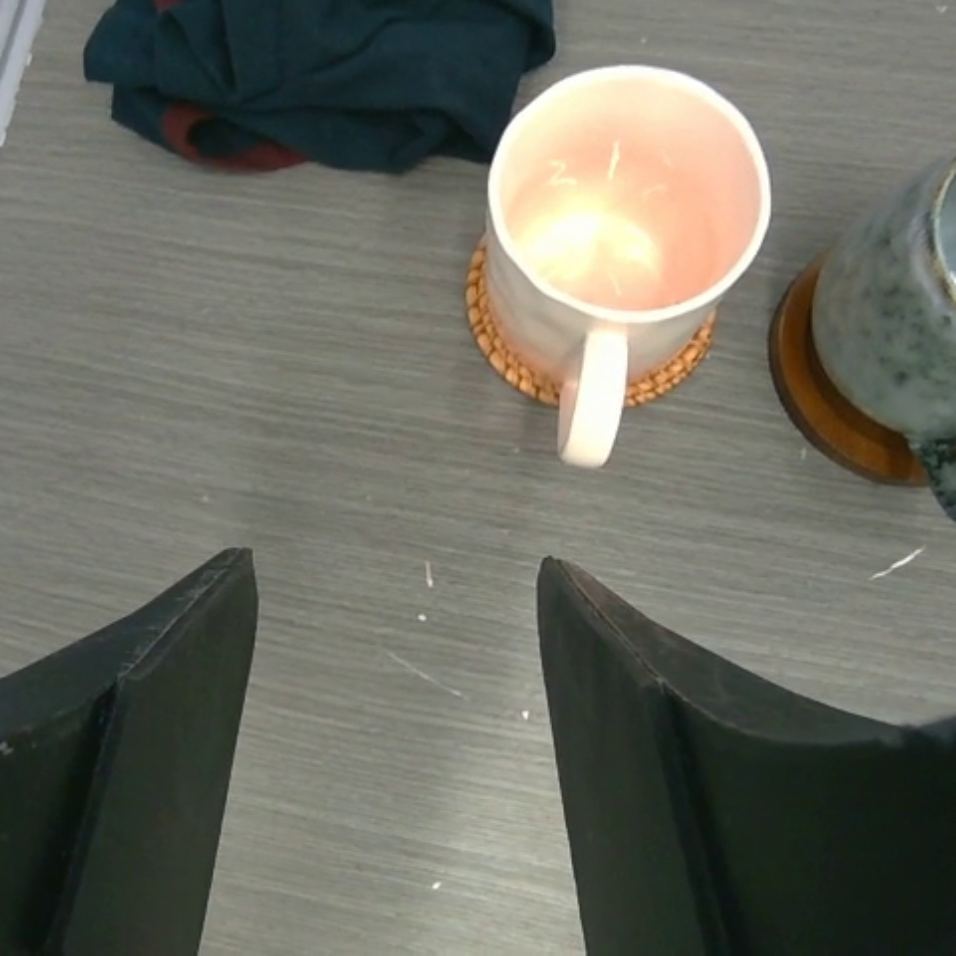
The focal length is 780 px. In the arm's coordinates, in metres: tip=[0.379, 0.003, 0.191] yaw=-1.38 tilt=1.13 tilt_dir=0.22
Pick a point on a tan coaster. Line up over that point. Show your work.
Tan coaster: at (504, 359)
Where the gripper would land: (422, 625)
Offset right in the picture ≈ 0.034 m
Offset up in the picture ≈ 0.109 m
Picture right, in the arm's axes = (cos(yaw), sin(yaw)) = (cos(-1.38), sin(-1.38)) = (0.190, -0.982)
Picture up, in the arm's axes = (-sin(yaw), cos(yaw)) = (0.982, 0.190)
Move = offset right × picture right + offset up × picture up = 0.034 × (0.190, -0.982) + 0.109 × (0.982, 0.190) = (0.113, -0.013) m
Goal = tip + move = (0.379, 0.003) + (0.113, -0.013) = (0.492, -0.010) m
Length of the move = √(0.113² + (-0.013)²) = 0.114 m
Lined up before moving (within 0.02 m)? 0.114 ≥ 0.02, so no
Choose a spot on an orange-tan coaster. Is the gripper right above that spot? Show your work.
Orange-tan coaster: at (831, 423)
Where the gripper would land: (422, 625)
Offset right in the picture ≈ 0.163 m
Offset up in the picture ≈ 0.079 m
Picture right, in the arm's axes = (cos(yaw), sin(yaw)) = (cos(-1.38), sin(-1.38)) = (0.190, -0.982)
Picture up, in the arm's axes = (-sin(yaw), cos(yaw)) = (0.982, 0.190)
Move = offset right × picture right + offset up × picture up = 0.163 × (0.190, -0.982) + 0.079 × (0.982, 0.190) = (0.109, -0.145) m
Goal = tip + move = (0.379, 0.003) + (0.109, -0.145) = (0.488, -0.142) m
Length of the move = √(0.109² + (-0.145)²) = 0.181 m
Lined up (within 0.02 m)? 0.181 ≥ 0.02, so no
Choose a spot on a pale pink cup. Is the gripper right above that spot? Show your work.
Pale pink cup: at (596, 349)
Where the gripper would land: (422, 625)
Offset right in the picture ≈ 0.057 m
Offset up in the picture ≈ 0.080 m
Picture right, in the arm's axes = (cos(yaw), sin(yaw)) = (cos(-1.38), sin(-1.38)) = (0.190, -0.982)
Picture up, in the arm's axes = (-sin(yaw), cos(yaw)) = (0.982, 0.190)
Move = offset right × picture right + offset up × picture up = 0.057 × (0.190, -0.982) + 0.080 × (0.982, 0.190) = (0.089, -0.041) m
Goal = tip + move = (0.379, 0.003) + (0.089, -0.041) = (0.468, -0.038) m
Length of the move = √(0.089² + (-0.041)²) = 0.098 m
Lined up (within 0.02 m)? 0.098 ≥ 0.02, so no
